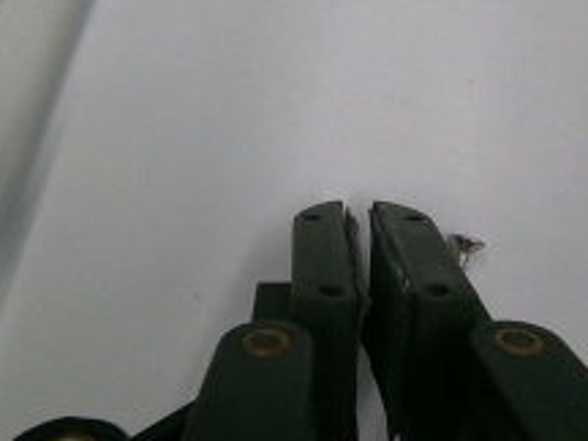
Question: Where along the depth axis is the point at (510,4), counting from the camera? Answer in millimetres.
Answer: Looks like 121 mm.

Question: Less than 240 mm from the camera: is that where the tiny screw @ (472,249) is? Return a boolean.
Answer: True

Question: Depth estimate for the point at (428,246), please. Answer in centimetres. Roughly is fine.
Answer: Around 9 cm.

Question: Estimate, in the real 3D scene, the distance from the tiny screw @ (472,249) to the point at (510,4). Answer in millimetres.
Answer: My estimate is 52 mm.

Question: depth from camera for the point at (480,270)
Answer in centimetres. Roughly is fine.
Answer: The depth is 11 cm.

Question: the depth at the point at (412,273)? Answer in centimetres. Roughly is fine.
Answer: The point at (412,273) sits about 8 cm away.

